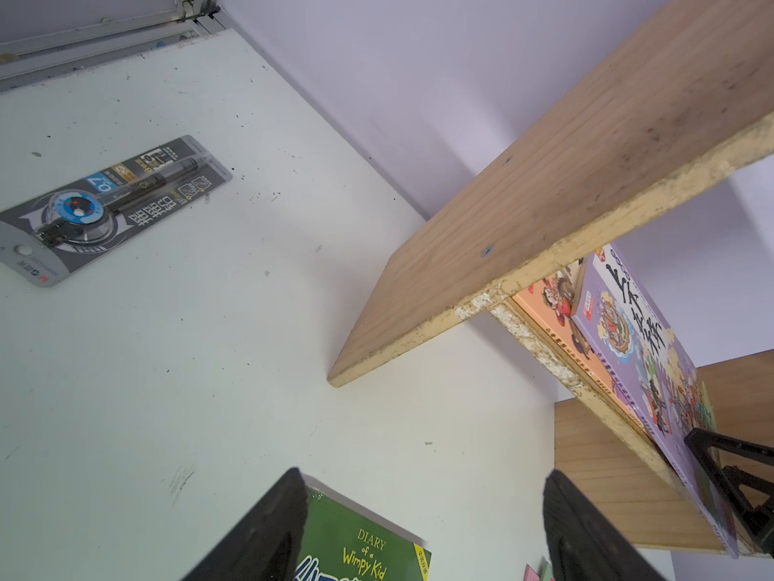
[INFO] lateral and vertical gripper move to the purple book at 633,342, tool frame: right by 18.3 cm / down by 7.3 cm
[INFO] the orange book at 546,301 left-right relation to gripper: right
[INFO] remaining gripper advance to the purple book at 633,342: 17.5 cm
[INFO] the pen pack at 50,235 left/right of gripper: left
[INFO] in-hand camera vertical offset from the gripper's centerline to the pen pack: up by 2.0 cm
